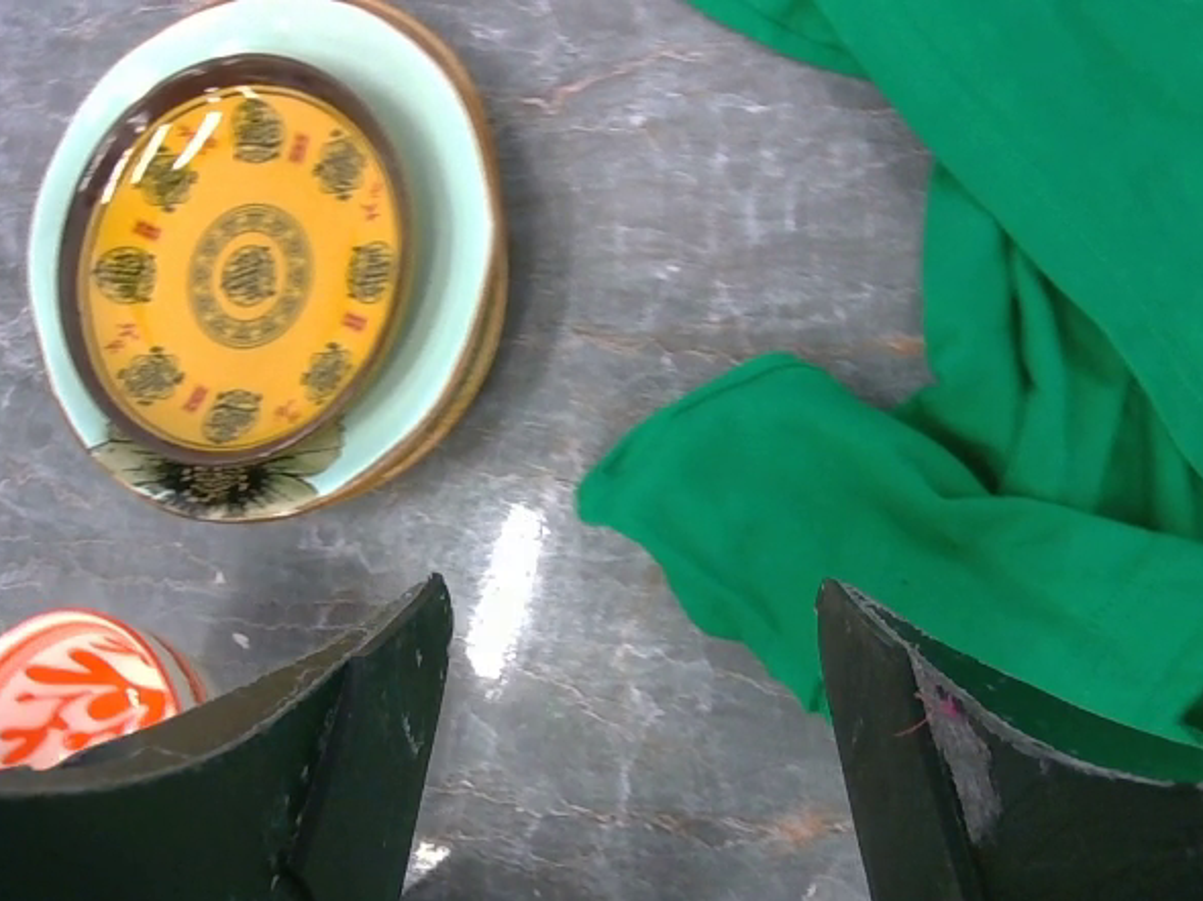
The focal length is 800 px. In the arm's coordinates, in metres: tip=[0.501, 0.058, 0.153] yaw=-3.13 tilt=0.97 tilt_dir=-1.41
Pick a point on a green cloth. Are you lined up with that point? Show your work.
Green cloth: pixel (1075, 510)
Going straight down, the gripper lands at: (700, 586)
Error right in the picture ≈ 0.106 m
Error up in the picture ≈ 0.021 m
Picture right, in the arm's axes = (cos(yaw), sin(yaw)) = (cos(-3.13), sin(-3.13)) = (-1.000, -0.012)
Picture up, in the arm's axes = (-sin(yaw), cos(yaw)) = (0.012, -1.000)
Move = error right * picture right + error up * picture up = 0.106 * (-1.000, -0.012) + 0.021 * (0.012, -1.000) = (-0.106, -0.022) m
Target = tip + move = (0.501, 0.058) + (-0.106, -0.022) = (0.395, 0.036) m
Length of the move = sqrt((-0.106)^2 + (-0.022)^2) = 0.108 m
Lined up (within 0.02 m)? 0.108 >= 0.02, so no
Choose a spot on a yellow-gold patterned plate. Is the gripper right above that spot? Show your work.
Yellow-gold patterned plate: pixel (235, 235)
Going straight down, the gripper lands at: (700, 586)
Error right in the picture ≈ -0.179 m
Error up in the picture ≈ 0.132 m
Picture right, in the arm's axes = (cos(yaw), sin(yaw)) = (cos(-3.13), sin(-3.13)) = (-1.000, -0.012)
Picture up, in the arm's axes = (-sin(yaw), cos(yaw)) = (0.012, -1.000)
Move = error right * picture right + error up * picture up = -0.179 * (-1.000, -0.012) + 0.132 * (0.012, -1.000) = (0.181, -0.130) m
Target = tip + move = (0.501, 0.058) + (0.181, -0.130) = (0.682, -0.072) m
Length of the move = sqrt(0.181^2 + (-0.130)^2) = 0.223 m
Lined up (within 0.02 m)? 0.223 >= 0.02, so no
